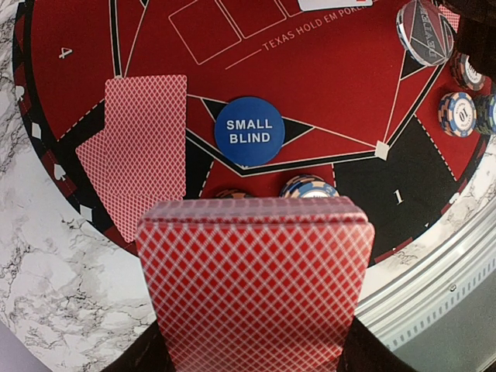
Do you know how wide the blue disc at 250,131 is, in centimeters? 4.8
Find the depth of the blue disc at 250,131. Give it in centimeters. 17.7
